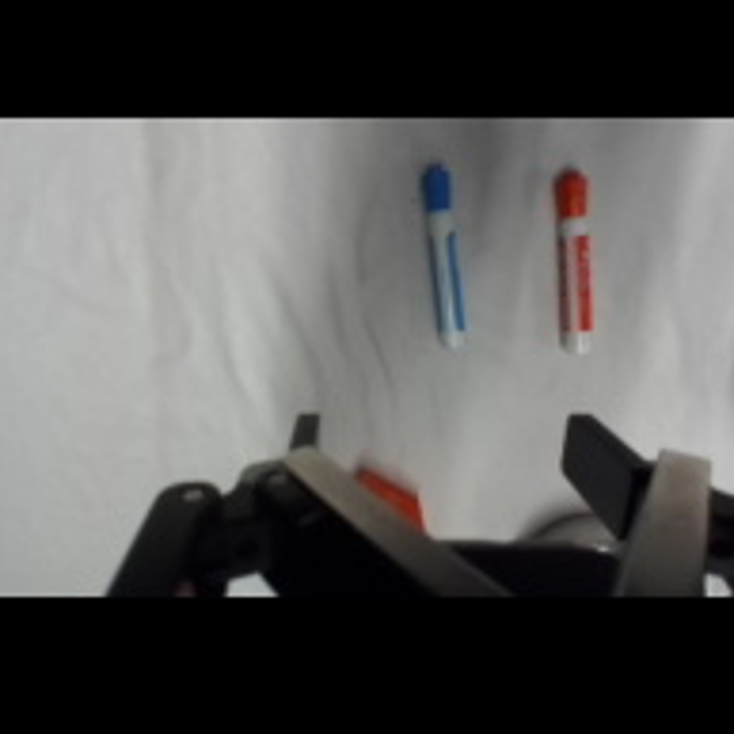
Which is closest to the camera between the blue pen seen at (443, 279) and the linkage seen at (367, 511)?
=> linkage
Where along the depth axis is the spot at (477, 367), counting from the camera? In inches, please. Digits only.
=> 13.8
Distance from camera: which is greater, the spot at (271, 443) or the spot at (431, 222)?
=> spot at (271, 443)
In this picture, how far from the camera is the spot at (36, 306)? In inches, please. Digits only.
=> 13.3
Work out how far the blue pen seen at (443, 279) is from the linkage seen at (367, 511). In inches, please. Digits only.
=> 10.0
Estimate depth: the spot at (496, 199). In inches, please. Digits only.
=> 12.5
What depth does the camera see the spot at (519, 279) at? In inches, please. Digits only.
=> 13.1
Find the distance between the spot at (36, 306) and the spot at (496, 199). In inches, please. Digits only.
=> 13.6
